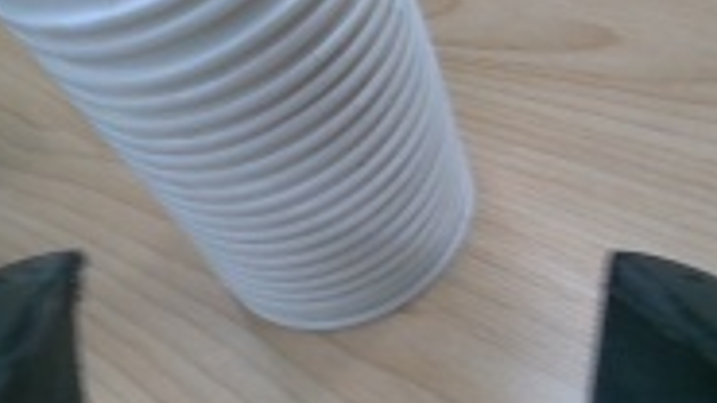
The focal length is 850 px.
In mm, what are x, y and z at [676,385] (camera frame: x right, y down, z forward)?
(30, 18, 83)

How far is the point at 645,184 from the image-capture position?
0.692 ft

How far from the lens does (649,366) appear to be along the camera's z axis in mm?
88

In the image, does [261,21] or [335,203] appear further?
[335,203]

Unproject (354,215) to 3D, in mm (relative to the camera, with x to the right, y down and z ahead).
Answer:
(-1, 3, 179)

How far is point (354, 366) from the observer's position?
205mm

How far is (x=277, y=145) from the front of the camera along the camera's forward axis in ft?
0.517

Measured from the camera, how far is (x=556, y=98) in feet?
0.768

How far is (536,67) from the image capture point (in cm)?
24.3

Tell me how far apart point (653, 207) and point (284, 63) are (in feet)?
0.343

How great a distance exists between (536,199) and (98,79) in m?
0.118

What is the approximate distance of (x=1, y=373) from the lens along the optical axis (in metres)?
0.070

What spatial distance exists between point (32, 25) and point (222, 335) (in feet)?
0.354

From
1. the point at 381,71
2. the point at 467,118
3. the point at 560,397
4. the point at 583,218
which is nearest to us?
the point at 381,71

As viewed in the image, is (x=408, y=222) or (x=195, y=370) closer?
(x=408, y=222)

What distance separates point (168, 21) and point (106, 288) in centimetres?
13.1

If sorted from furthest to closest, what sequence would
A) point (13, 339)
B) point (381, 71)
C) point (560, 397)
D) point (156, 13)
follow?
1. point (560, 397)
2. point (381, 71)
3. point (156, 13)
4. point (13, 339)

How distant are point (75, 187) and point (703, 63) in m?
0.189

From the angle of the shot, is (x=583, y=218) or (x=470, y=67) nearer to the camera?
(x=583, y=218)

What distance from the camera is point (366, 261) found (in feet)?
0.629

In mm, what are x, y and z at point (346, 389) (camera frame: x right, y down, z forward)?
(-3, 45, 202)

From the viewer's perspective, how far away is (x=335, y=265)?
0.190m

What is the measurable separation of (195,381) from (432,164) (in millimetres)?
84
